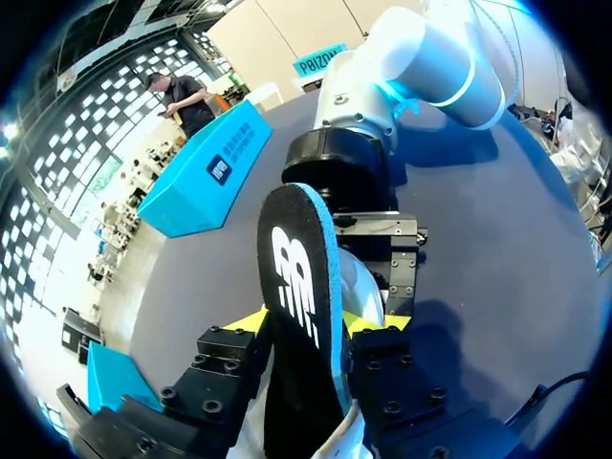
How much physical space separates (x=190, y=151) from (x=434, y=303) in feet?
2.581

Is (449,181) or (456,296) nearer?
(456,296)

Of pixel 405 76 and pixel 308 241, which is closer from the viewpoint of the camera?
pixel 308 241

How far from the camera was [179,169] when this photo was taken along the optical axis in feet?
1.851

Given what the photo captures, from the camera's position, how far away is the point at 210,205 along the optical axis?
0.371 metres

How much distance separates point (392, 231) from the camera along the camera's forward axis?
0.141m

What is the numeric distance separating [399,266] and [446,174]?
0.563 feet

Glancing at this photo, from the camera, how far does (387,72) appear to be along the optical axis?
5.95 inches

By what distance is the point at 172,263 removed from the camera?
0.434 metres

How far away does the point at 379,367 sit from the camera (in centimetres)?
6.2

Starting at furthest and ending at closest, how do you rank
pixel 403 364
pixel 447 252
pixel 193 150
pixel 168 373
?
pixel 193 150, pixel 168 373, pixel 447 252, pixel 403 364

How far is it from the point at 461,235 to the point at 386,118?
0.145 m

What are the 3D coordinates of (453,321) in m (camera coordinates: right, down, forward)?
(0.134, 0.078, 0.132)

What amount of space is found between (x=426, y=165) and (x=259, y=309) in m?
0.297

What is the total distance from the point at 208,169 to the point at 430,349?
0.452m

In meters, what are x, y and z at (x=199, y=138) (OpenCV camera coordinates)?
(-0.382, -0.349, 0.604)

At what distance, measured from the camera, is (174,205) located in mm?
344

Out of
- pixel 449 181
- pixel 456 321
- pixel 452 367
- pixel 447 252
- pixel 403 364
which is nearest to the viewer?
pixel 403 364

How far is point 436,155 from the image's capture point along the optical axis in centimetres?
23.4

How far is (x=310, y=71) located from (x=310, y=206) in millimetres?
1643

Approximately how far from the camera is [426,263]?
0.574 ft

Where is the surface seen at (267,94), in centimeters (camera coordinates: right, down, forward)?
(-36.8, -138.8, 163.2)
